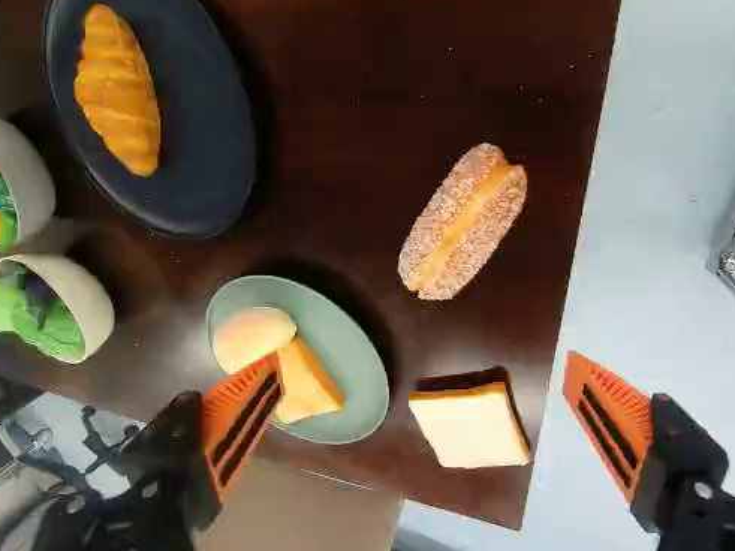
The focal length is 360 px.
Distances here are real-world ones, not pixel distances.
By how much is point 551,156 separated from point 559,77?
0.052 metres

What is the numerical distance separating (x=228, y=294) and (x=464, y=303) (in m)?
0.274

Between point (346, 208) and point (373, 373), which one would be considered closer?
point (346, 208)

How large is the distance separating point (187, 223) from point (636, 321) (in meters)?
1.064

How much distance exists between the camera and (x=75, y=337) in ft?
1.679

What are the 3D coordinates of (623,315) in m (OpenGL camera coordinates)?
(0.713, -0.110, -0.899)

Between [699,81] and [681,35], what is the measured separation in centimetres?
9.9

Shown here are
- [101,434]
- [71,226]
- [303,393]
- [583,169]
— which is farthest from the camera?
[101,434]

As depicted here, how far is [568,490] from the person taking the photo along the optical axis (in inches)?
51.03

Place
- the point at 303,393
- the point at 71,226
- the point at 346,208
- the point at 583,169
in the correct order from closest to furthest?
the point at 583,169
the point at 346,208
the point at 303,393
the point at 71,226

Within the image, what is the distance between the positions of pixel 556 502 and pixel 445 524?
0.633 meters

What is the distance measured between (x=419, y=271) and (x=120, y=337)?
0.545m

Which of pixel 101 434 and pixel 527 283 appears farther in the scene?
pixel 101 434

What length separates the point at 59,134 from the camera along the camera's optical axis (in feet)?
1.531

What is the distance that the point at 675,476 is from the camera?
9.4cm

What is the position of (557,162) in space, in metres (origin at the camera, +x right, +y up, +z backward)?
(0.142, 0.085, -0.252)

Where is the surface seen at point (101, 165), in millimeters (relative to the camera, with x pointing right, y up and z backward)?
(-286, 119, -439)

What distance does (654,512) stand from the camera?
0.319 ft

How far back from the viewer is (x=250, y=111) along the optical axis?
32.7 centimetres

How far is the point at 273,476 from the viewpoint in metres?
0.848

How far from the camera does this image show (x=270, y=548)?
735 mm

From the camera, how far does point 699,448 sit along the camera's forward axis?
0.099m

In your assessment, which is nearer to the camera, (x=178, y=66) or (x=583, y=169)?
(x=583, y=169)
